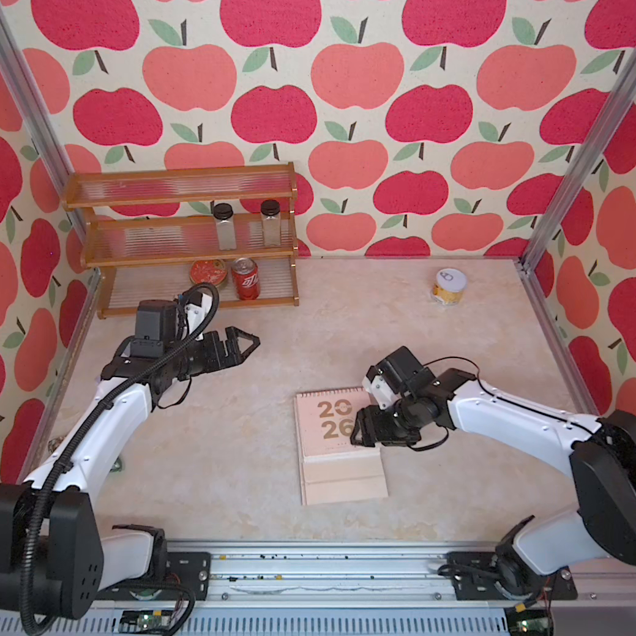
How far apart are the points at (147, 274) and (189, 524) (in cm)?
63.4
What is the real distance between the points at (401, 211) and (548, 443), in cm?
77.9
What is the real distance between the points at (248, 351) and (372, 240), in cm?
59.8
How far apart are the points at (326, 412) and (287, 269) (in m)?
0.426
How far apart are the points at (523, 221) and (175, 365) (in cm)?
97.1
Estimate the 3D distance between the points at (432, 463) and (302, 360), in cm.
34.6
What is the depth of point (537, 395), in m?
0.976
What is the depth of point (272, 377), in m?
0.998
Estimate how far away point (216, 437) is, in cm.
91.6
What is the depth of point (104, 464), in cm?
49.4
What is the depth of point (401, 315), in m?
1.111
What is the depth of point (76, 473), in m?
0.451
